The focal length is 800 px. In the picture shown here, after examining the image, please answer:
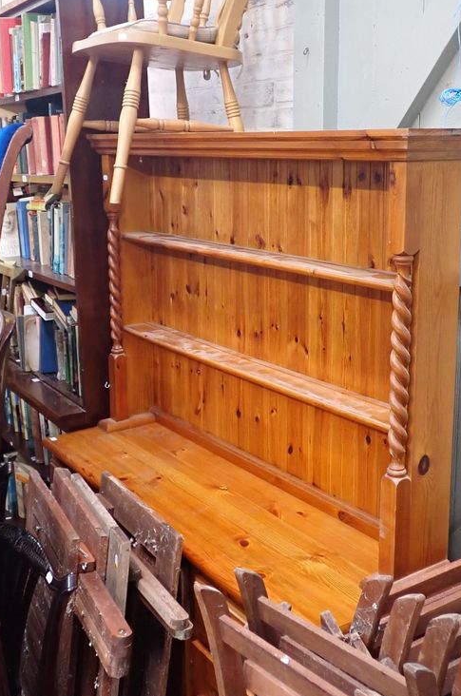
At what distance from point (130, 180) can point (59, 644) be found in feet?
4.67

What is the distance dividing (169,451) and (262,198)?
2.63ft

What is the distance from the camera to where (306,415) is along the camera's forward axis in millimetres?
1998

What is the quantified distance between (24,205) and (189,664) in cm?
205

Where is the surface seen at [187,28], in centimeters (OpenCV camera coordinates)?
(-12, -91, 226)

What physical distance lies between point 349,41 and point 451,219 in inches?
27.6

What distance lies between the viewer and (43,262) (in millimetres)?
3106

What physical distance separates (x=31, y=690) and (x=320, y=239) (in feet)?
3.94

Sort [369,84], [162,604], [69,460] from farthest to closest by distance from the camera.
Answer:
[69,460], [369,84], [162,604]

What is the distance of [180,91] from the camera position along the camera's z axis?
2539 mm

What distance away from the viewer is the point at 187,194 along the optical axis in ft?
7.74

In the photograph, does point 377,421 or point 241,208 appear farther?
point 241,208

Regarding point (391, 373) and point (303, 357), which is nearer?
point (391, 373)

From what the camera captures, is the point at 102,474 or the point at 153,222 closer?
the point at 102,474

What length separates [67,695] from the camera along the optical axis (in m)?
1.65

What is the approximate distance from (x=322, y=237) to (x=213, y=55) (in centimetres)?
70

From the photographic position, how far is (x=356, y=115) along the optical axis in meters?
2.02

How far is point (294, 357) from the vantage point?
2.03 metres

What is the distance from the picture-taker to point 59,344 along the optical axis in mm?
2966

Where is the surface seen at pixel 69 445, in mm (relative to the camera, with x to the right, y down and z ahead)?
(-493, 299, 2453)

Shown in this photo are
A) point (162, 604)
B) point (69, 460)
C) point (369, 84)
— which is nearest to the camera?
point (162, 604)

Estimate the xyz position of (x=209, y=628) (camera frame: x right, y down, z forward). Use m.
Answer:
(-0.03, 0.45, 1.29)

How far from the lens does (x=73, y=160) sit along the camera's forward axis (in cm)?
246
